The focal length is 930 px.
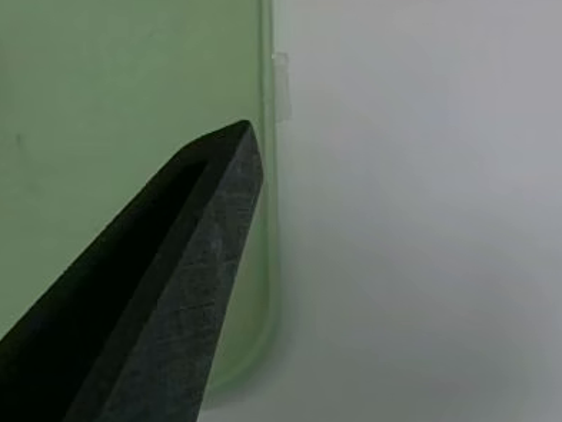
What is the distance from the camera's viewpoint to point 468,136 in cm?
36.5

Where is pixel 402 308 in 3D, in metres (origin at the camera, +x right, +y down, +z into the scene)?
(0.046, 0.037, 0.351)

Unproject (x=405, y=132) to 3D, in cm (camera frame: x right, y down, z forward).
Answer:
(5.0, -3.2, 37.3)

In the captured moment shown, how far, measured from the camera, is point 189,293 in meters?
0.100

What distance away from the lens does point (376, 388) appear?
0.345 metres

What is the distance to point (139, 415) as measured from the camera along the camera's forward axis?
87 millimetres

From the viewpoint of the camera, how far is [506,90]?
1.200 ft

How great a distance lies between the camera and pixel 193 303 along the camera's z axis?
0.335 feet

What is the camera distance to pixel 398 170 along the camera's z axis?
1.210ft

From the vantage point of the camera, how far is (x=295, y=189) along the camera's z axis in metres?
0.380

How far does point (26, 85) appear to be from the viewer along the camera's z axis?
428 millimetres

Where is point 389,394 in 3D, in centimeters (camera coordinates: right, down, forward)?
(4.0, 6.7, 34.2)

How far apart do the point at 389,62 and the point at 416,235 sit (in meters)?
0.076
